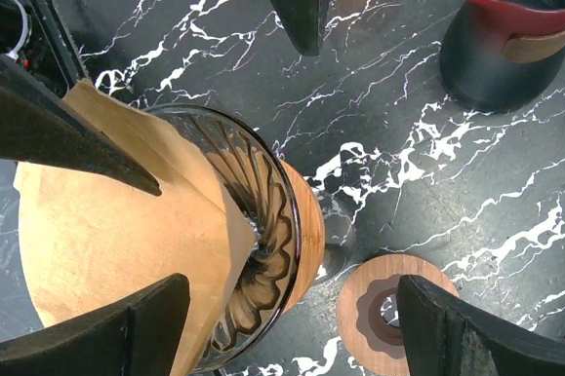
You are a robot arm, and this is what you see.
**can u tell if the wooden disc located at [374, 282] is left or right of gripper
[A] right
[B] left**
[A]

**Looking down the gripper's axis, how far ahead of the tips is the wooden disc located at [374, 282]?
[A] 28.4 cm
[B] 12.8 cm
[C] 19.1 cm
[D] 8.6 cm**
[D]

